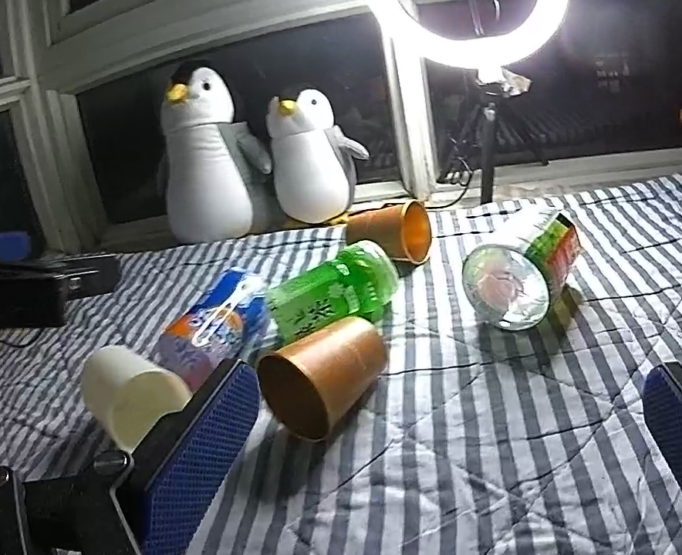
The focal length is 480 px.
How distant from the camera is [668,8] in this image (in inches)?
21.91

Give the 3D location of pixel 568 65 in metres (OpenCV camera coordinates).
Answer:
(0.357, -0.341, 0.647)

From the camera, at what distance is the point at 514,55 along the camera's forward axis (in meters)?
0.532

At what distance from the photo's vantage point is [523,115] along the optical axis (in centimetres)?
70.3

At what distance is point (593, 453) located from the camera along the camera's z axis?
0.258 metres

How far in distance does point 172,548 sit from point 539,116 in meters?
0.781

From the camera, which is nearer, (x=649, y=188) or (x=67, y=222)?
(x=649, y=188)

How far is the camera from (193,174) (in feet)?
2.300

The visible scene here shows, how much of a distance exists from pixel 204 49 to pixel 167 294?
0.420m

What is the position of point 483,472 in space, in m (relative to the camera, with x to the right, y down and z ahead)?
(0.083, 0.125, 0.274)

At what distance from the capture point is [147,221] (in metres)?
0.914

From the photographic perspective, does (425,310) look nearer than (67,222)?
Yes

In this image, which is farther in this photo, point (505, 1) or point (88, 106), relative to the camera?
point (88, 106)

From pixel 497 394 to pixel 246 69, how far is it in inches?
26.02

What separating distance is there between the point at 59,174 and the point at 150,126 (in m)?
0.232

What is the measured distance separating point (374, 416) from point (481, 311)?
0.137m

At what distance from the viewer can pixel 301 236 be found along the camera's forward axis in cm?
67.4

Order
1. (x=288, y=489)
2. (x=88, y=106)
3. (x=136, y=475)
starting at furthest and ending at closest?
1. (x=88, y=106)
2. (x=288, y=489)
3. (x=136, y=475)

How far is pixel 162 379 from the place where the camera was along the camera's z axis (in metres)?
0.347

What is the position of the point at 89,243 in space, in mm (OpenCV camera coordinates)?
(-547, -56, 921)

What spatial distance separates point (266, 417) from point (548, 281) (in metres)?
0.250

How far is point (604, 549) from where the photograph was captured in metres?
0.198

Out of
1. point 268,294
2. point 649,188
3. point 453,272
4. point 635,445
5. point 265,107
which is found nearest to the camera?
point 635,445
